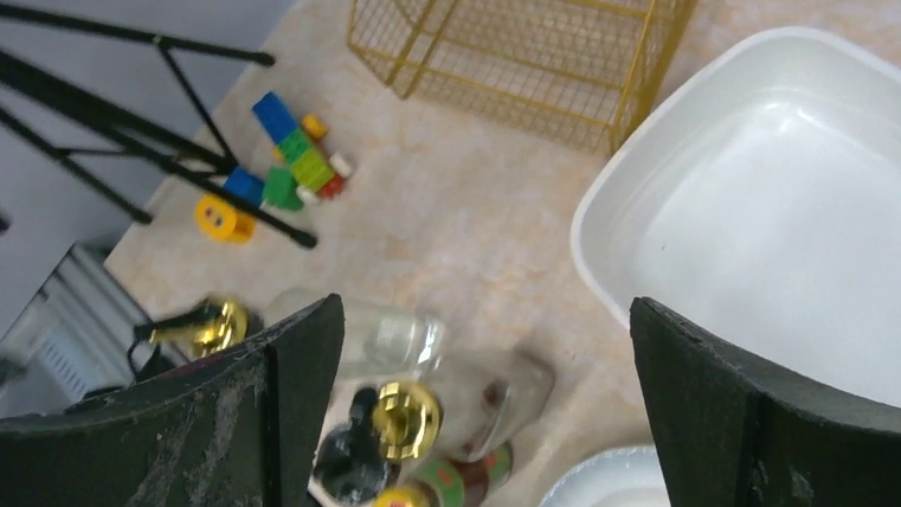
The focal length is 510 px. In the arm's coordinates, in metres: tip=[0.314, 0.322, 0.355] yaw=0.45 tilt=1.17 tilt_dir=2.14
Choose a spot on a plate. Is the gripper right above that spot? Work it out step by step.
Plate: at (611, 486)
Spot straight below the gripper: (585, 359)
Error right in the image ≈ 0.019 m
Error up in the image ≈ -0.100 m
Image right, in the arm's axes = (cos(yaw), sin(yaw)) = (cos(0.45), sin(0.45)) = (0.900, 0.435)
Image up, in the arm's axes = (-sin(yaw), cos(yaw)) = (-0.435, 0.900)
Move = error right × image right + error up × image up = 0.019 × (0.900, 0.435) + (-0.100) × (-0.435, 0.900) = (0.061, -0.082) m
New position = tip + move = (0.314, 0.322) + (0.061, -0.082) = (0.375, 0.240) m
Distance to move = √(0.061² + (-0.082)²) = 0.102 m
Lined up (within 0.02 m)? 0.102 ≥ 0.02, so no
